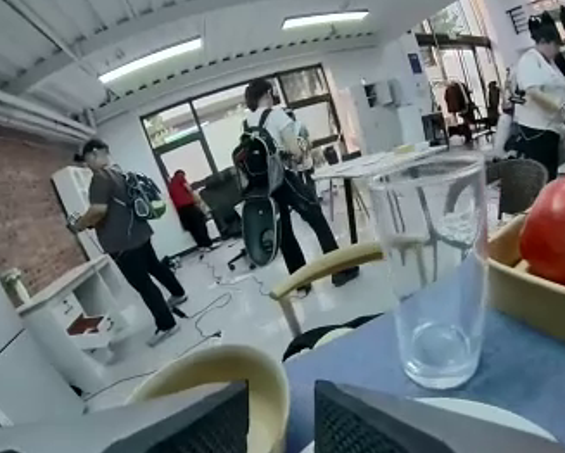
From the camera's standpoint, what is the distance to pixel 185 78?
398.8 cm

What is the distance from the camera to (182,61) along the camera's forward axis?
11.636ft

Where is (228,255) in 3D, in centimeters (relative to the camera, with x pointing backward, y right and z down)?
(-349.6, -73.2, 38.4)

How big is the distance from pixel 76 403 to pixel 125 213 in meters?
1.364

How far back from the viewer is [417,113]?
15.513 feet

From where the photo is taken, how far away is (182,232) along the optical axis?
438.7 centimetres

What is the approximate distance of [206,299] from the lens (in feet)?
7.706

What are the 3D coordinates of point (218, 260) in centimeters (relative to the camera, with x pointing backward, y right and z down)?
(-340.5, -85.6, 44.4)

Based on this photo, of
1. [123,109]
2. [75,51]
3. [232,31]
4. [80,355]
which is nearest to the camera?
[80,355]

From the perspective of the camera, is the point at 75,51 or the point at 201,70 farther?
the point at 201,70

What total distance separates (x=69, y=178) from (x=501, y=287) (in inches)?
153.17

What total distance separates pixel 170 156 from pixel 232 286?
2.962 meters

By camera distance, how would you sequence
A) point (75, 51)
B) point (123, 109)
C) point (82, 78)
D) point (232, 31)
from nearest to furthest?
point (75, 51) → point (82, 78) → point (232, 31) → point (123, 109)

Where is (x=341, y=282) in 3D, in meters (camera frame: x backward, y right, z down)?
(-1.887, 0.440, 0.415)

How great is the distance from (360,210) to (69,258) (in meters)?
3.718

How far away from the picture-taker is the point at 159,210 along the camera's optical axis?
2.023 meters

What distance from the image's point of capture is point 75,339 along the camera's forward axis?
1.491 metres

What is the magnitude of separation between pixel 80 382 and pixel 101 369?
221 mm

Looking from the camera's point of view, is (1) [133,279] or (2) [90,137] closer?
(1) [133,279]

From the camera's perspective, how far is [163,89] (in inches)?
154.48

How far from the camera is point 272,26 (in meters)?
3.436

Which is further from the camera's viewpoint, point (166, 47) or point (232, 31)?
point (232, 31)

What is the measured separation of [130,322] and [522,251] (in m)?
2.993
